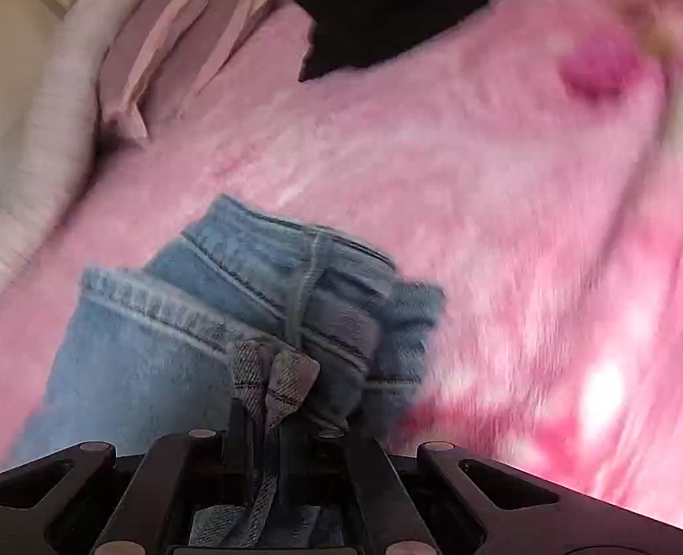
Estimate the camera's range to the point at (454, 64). about 33.3cm
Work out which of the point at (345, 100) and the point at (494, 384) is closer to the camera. the point at (494, 384)
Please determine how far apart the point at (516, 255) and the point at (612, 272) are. about 4.1cm
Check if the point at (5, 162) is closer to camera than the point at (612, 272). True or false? false
